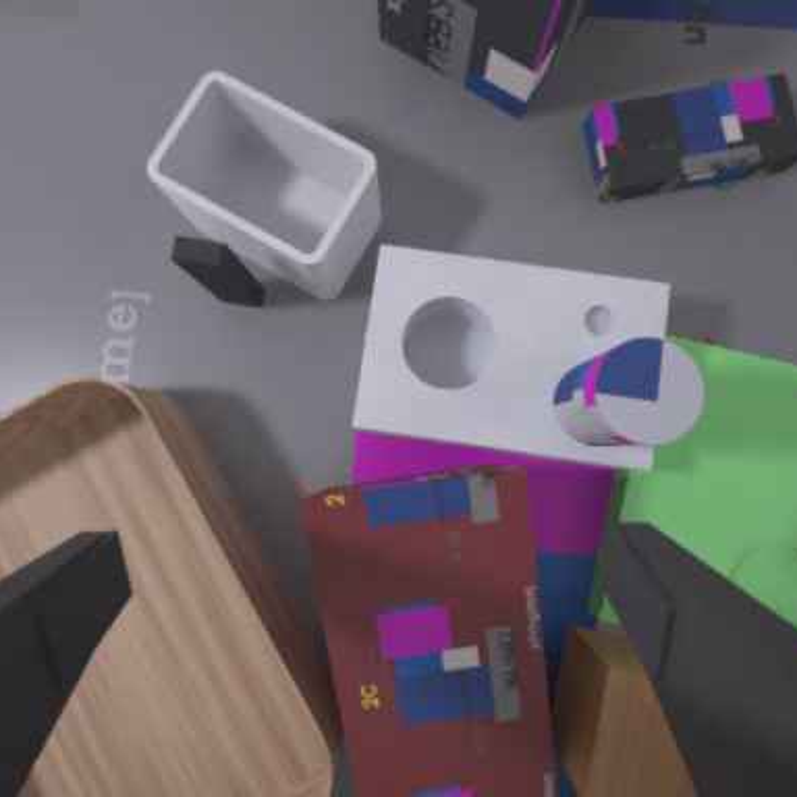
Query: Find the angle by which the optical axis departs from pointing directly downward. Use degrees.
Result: About 6 deg
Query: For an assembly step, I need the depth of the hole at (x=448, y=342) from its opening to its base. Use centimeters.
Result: About 2.4 centimeters
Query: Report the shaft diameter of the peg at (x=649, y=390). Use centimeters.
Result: About 2.8 centimeters
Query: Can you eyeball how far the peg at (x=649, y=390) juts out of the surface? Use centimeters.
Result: About 3.9 centimeters
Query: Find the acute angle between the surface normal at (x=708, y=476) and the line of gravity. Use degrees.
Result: About 0 deg
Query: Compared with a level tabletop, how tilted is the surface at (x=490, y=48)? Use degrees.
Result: About 90 deg
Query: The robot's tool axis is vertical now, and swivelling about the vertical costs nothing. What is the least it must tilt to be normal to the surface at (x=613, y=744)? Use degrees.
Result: About 0 deg
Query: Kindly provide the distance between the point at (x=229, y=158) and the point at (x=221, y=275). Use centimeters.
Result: About 6.9 centimeters
